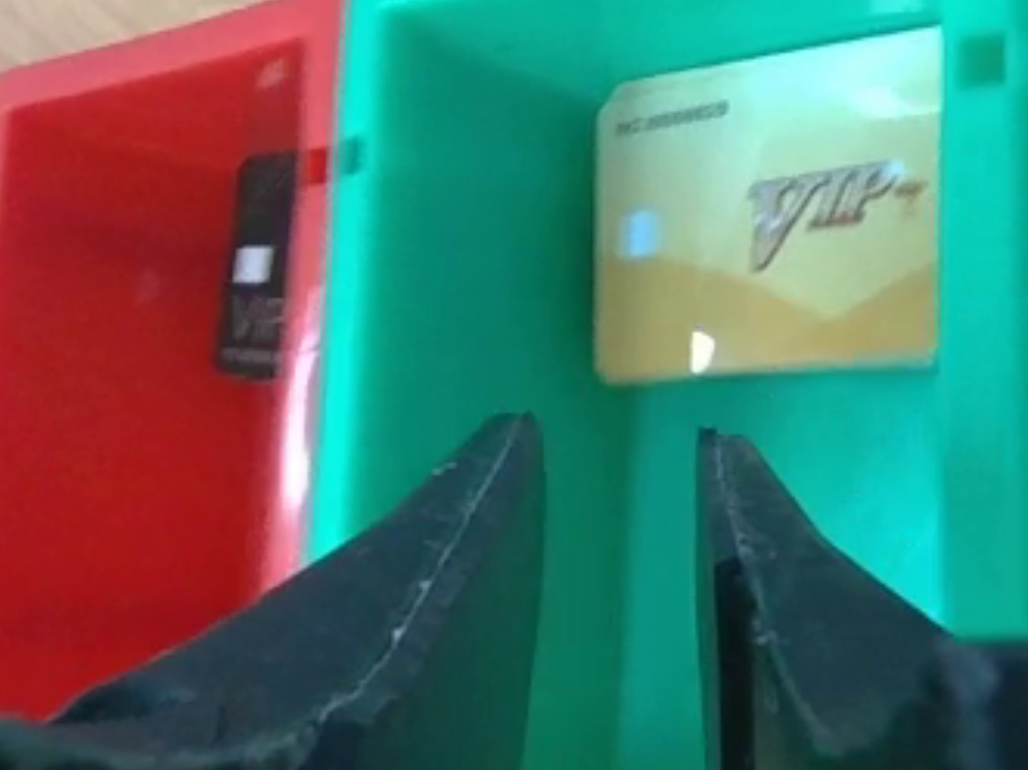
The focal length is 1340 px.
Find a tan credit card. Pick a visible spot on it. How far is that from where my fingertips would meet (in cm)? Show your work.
Where the fingertips would meet: at (613, 452), depth: about 14.9 cm
Tan credit card: at (765, 156), depth: about 23.8 cm
Ahead = object depth - fingertip depth = 23.8 - 14.9 = 8.9 cm
Right of the fingertips: about 2.4 cm
Down from the fingertips: about -4.2 cm
Distance = sqrt(ahead^2 + right^2 + down^2) = sqrt(8.9^2 + 2.4^2 + (-4.2)^2) = 10.1 cm
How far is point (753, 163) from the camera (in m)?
0.239
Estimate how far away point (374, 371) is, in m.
0.220
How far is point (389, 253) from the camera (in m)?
0.225
